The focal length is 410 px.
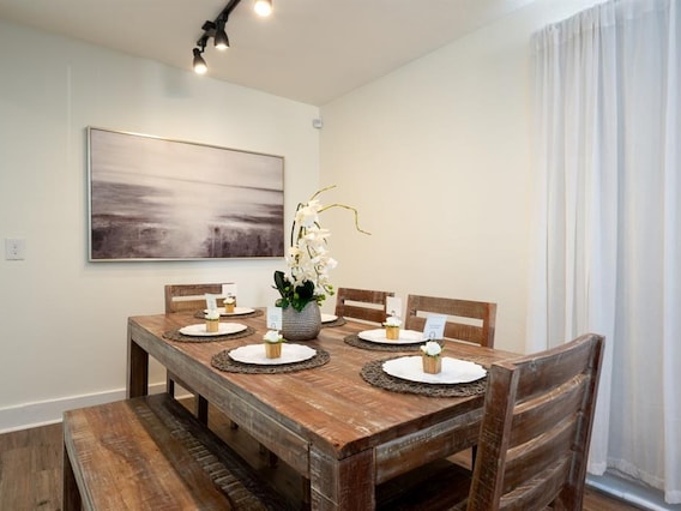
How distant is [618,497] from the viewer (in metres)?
1.90

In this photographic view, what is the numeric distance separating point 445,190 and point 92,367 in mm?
2648

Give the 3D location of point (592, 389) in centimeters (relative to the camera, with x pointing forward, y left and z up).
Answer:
(97, -59, -31)

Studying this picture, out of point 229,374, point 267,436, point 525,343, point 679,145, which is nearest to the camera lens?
point 267,436

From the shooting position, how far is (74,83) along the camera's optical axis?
8.66ft

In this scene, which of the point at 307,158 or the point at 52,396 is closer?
the point at 52,396

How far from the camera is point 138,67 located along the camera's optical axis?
9.40ft

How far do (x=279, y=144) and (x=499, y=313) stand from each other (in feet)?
7.59

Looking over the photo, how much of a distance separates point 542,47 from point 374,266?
1.81 meters

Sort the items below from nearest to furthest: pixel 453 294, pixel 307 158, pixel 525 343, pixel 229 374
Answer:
1. pixel 229 374
2. pixel 525 343
3. pixel 453 294
4. pixel 307 158

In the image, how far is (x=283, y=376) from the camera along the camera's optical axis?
1126 millimetres

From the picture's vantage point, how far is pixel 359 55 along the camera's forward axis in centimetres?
288

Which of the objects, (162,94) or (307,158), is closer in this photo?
(162,94)

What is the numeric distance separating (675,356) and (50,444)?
3.16m

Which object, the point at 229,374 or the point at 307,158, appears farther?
the point at 307,158

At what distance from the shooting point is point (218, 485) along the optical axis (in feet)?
3.85

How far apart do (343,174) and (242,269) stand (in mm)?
1196

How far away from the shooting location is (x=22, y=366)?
8.19 ft

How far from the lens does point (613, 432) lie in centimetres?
193

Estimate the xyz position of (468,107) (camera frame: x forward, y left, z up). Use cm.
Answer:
(261, -81, 94)

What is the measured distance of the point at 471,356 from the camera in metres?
1.37

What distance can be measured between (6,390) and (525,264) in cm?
316

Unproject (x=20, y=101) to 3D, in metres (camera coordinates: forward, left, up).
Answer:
(2.47, 1.96, 0.94)
